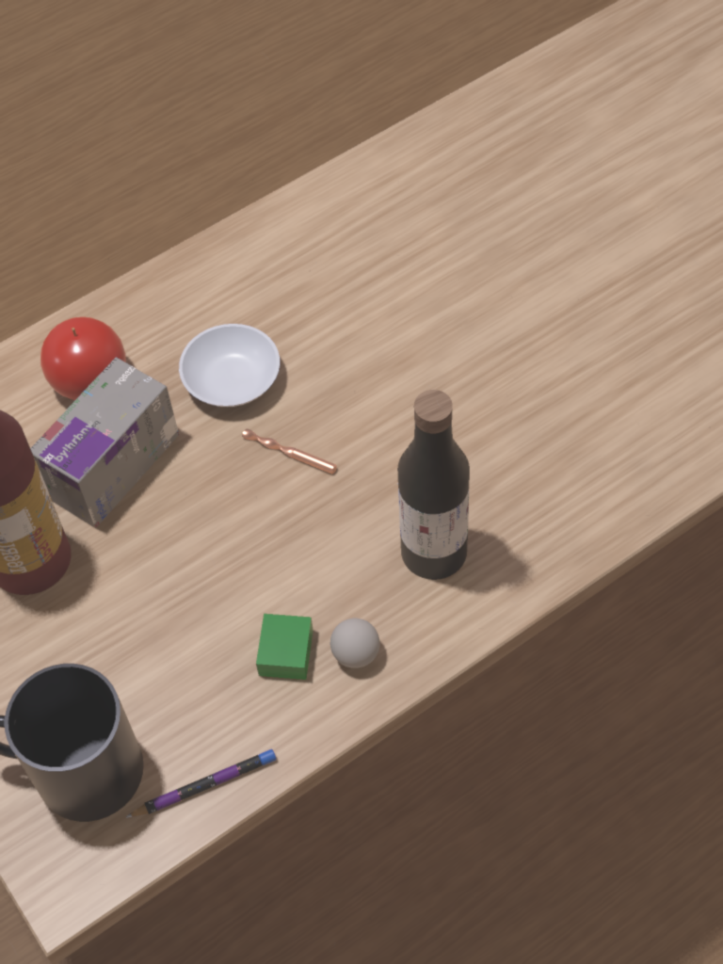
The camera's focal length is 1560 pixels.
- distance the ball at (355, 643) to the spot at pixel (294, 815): 83 cm
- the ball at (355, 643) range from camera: 132 cm
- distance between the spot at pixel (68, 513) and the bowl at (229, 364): 22 cm
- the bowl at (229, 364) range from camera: 152 cm
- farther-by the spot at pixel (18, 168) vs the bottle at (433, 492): 146 cm
